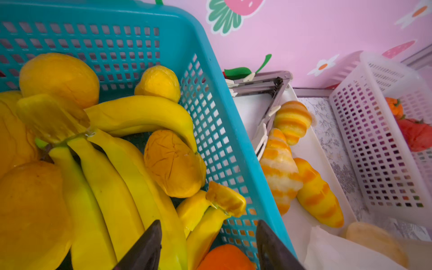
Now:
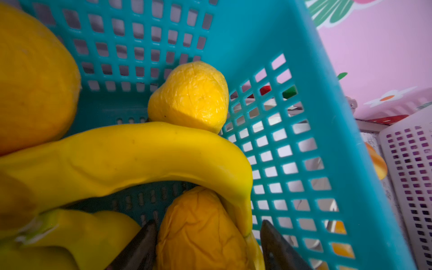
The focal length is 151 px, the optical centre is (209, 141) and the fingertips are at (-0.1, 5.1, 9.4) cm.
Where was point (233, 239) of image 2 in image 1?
[181, 144]
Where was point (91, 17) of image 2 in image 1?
[101, 53]
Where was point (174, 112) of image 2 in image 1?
[146, 92]
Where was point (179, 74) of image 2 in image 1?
[146, 73]
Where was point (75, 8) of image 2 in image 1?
[94, 51]
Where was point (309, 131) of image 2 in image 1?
[212, 98]
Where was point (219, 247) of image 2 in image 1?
[172, 145]
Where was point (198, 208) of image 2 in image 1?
[161, 132]
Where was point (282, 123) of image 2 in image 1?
[203, 96]
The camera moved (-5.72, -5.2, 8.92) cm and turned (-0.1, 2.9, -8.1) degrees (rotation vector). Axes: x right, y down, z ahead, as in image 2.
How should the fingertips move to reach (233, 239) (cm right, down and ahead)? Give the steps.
Match in image 1: (181, 144)
Lens distortion: small
Corrected for the turn = (181, 144) rotated by (0.1, -2.9, 8.1) degrees = (173, 139)
Parallax in y = 139 − 239 = -100 px
Pixels from centre = 139 − 141 = -2 px
Depth = (focal length × move down − pixels from centre × move ahead) / parallax = (151 × (-5.2) − (-2) × 8.92) / (-100) = (-785.2 − (-17.84)) / (-100) = -767.36 / (-100) = 7.7 cm
Right of the camera ≈ 1.2 cm
Down from the camera ≈ 4.6 cm
From the fingertips = (right, down, depth) − fingertips = (1.2, 4.6, 7.7) − (-0.1, 5.1, 9.4) = (1.3, -0.5, -1.7) cm
Would the fingertips close on that exact spot? maybe
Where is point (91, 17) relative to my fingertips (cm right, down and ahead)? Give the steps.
Match in image 1: (101, 53)
Lens distortion: small, but non-square pixels can throw off triangulation
Depth ≈ 8.1 cm
Right of the camera ≈ -6.3 cm
Down from the camera ≈ -6.3 cm
From the fingertips = (right, down, depth) − fingertips = (-6.3, -6.3, 8.1) − (-0.1, 5.1, 9.4) = (-6.2, -11.4, -1.3) cm
Would the fingertips close on that exact spot? no
